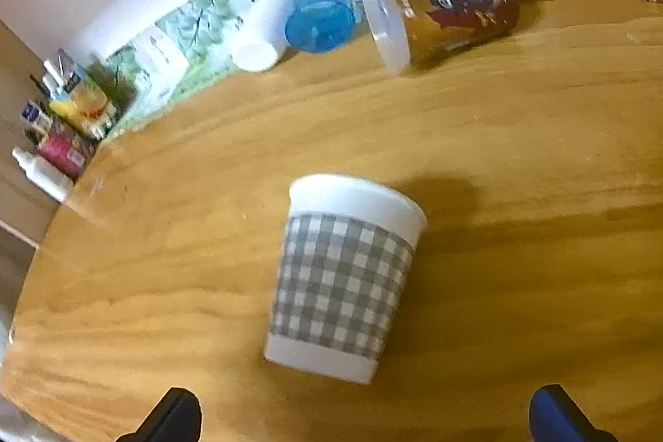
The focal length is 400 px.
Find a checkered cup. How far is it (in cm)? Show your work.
Location: (351, 232)
Edge pixels: (322, 374), (363, 179)
Size in pixels = √((363 - 322)² + (374 - 179)²) = 199 px
Actual size ≈ 8.5 cm
Depth = focal length × actual size / size in pixels = 400 × 8.5 / 199 = 17.1 cm
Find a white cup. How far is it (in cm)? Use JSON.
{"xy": [259, 44], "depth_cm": 35.5}
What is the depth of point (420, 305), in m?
0.21
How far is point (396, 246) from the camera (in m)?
0.17
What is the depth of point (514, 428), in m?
0.16
